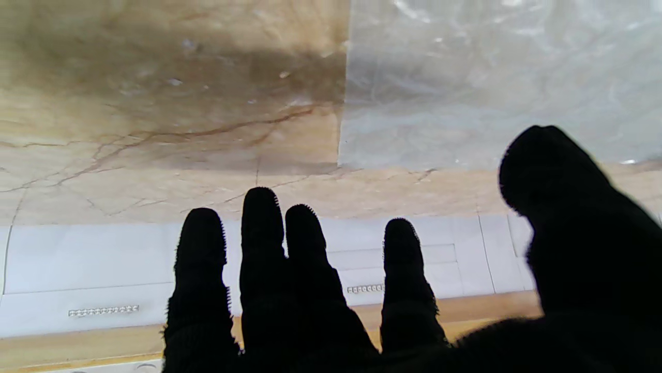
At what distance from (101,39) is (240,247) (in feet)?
1.11

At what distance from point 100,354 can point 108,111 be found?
367 millimetres

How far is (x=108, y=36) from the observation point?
8.9cm

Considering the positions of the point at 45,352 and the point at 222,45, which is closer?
the point at 222,45

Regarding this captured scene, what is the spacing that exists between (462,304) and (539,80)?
1.260 ft

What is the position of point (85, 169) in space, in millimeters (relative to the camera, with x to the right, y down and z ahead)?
(-169, -11, 192)

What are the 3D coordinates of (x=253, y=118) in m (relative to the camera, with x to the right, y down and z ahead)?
(-0.038, -0.033, 0.140)

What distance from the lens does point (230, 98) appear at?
0.12 m

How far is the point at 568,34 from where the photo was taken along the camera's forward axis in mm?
94

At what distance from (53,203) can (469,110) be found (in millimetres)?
368

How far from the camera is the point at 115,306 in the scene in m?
0.36

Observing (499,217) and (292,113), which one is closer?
(292,113)

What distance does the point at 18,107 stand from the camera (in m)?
0.12

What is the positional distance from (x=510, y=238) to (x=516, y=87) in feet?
1.34

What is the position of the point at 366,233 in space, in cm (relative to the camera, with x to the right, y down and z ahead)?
(5.5, 7.1, 42.5)

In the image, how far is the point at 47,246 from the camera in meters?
0.36

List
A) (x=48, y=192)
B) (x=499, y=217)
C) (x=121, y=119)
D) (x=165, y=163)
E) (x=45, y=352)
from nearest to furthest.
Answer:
1. (x=121, y=119)
2. (x=165, y=163)
3. (x=48, y=192)
4. (x=45, y=352)
5. (x=499, y=217)

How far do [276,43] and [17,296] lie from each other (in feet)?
1.56

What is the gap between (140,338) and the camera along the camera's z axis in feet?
1.16

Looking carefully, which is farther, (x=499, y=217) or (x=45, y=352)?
(x=499, y=217)

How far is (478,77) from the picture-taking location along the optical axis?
0.12 m

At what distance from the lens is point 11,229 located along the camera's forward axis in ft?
1.16

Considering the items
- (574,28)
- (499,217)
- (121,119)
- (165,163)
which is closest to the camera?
(574,28)
